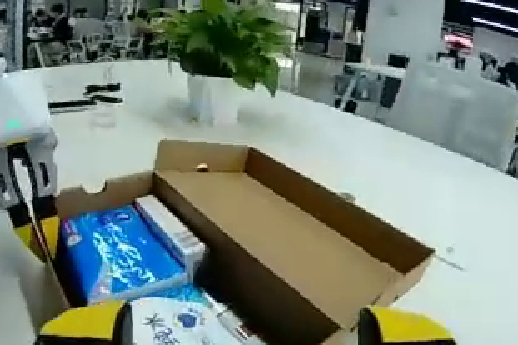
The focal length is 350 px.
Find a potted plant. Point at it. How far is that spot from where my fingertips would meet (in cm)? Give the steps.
Where the fingertips would meet: at (262, 296), depth ≈ 12.8 cm
Potted plant: at (227, 45), depth ≈ 83.0 cm
Forward = object depth − fingertip depth = 83.0 − 12.8 = 70.2 cm
Right of the fingertips ≈ -2.5 cm
Down from the fingertips ≈ -31.7 cm
Straight-line distance = √(forward² + right² + down²) = √(70.2² + (-2.5)² + (-31.7)²) = 77.1 cm
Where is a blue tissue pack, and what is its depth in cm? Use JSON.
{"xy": [119, 262], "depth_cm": 31.4}
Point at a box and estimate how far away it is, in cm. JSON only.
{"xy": [300, 259], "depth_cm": 31.5}
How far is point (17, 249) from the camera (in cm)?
38.0
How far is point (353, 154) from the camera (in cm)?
84.5
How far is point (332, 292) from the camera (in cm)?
27.3
